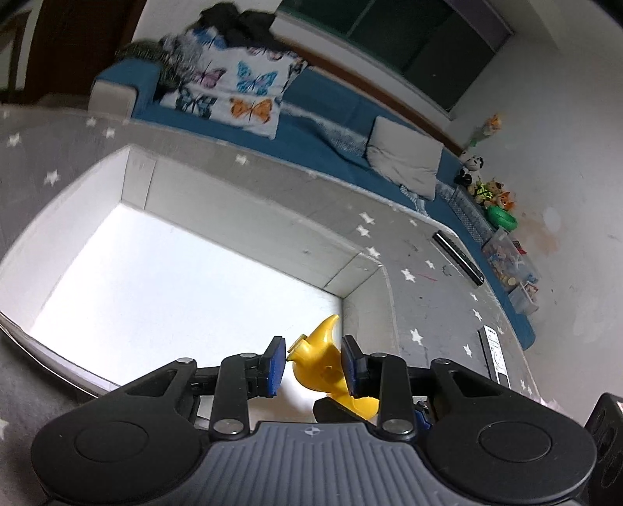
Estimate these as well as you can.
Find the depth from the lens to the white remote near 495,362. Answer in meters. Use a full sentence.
In camera coordinates, the white remote near 495,362 has a depth of 0.395 meters.
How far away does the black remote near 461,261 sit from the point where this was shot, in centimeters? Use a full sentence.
From the viewpoint of this photo, the black remote near 461,261 is 59.7 centimeters away.
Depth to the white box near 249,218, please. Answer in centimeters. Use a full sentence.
Along the camera's viewing axis, the white box near 249,218 is 25.8 centimeters out.
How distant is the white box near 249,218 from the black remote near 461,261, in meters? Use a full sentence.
The distance from the black remote near 461,261 to the white box near 249,218 is 0.521 meters.
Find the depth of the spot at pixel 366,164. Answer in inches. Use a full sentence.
Looking through the camera, the spot at pixel 366,164 is about 68.6 inches away.
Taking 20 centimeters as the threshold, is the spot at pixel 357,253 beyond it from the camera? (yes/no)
Yes.
